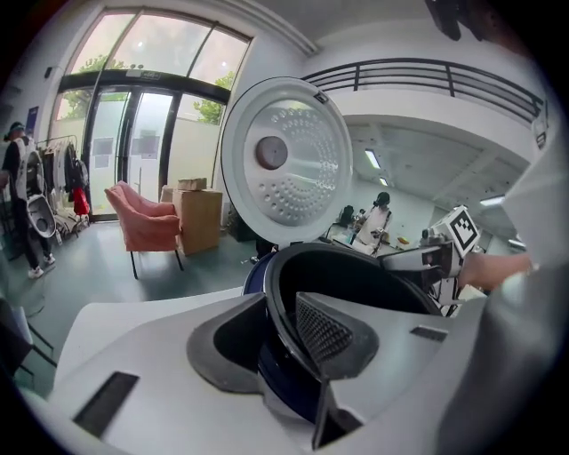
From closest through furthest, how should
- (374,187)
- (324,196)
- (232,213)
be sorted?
(324,196), (232,213), (374,187)

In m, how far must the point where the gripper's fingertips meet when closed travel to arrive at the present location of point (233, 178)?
0.129

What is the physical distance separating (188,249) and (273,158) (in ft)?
5.706

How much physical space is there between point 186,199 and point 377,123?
3.114 metres

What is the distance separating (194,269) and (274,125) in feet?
5.246

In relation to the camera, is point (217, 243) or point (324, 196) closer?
point (324, 196)

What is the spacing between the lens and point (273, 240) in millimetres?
194

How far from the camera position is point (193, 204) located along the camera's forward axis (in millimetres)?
1324

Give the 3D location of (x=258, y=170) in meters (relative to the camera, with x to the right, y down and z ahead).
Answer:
(-0.029, -0.076, 0.167)

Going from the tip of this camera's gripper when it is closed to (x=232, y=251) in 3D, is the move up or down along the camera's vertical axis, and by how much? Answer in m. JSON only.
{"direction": "down", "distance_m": 0.280}

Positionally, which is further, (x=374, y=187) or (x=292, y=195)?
(x=374, y=187)

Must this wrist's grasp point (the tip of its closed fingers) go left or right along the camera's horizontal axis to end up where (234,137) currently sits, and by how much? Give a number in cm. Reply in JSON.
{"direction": "left", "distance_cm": 5.8}

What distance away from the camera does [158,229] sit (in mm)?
941

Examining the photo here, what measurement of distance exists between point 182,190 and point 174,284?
98.7 cm

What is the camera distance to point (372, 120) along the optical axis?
1.435 meters

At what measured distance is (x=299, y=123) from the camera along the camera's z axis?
175 millimetres

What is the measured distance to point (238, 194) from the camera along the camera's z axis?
0.150 metres

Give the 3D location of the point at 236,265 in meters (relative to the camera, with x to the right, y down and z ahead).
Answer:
(-0.547, 0.464, 1.592)

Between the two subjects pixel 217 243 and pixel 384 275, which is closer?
pixel 384 275

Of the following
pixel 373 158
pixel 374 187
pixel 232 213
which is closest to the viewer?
pixel 232 213

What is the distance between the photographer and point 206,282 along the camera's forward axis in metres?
1.208

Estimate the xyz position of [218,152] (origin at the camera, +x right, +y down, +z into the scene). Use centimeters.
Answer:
(-118.9, -146.4, 224.9)

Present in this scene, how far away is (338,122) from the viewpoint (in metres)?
0.199

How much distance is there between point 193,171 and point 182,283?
2.067 m

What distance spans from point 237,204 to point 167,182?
2773 mm

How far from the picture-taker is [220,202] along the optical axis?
1.633 meters

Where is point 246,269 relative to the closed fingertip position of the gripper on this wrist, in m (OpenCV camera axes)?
(-0.413, 0.453, 1.453)
